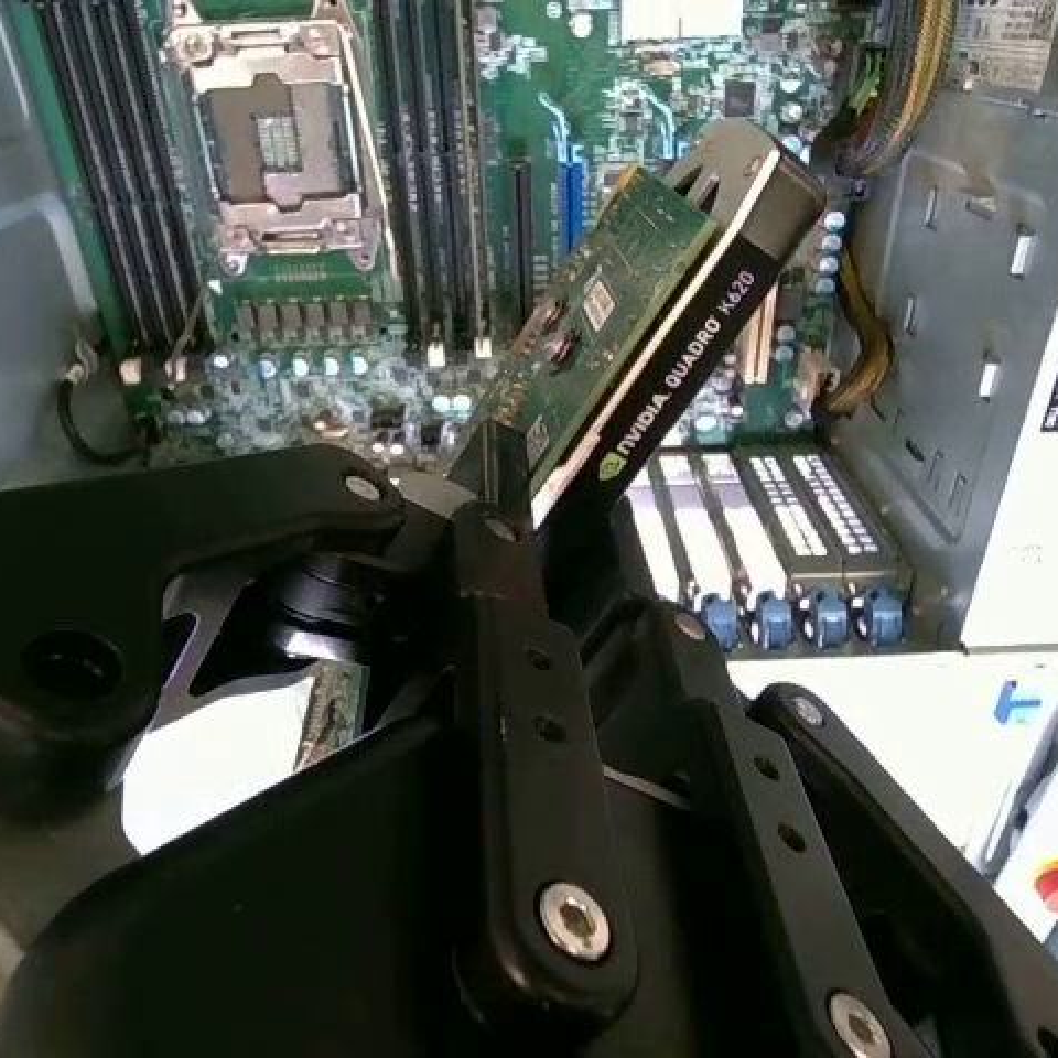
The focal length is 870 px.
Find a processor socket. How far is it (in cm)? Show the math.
Location: (276, 87)
Edge pixels: (207, 152), (366, 116)
Apparent span = √((366 − 207)² + (152 − 116)²) = 163 px
Actual span ≈ 6.6 cm
Distance from the camera = focal length × actual span / apparent span = 870 × 6.6 / 163 = 35.2 cm
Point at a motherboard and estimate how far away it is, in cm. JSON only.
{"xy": [329, 197], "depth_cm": 35.3}
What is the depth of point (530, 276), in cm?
37.0
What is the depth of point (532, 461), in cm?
14.1
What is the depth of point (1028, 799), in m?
0.57
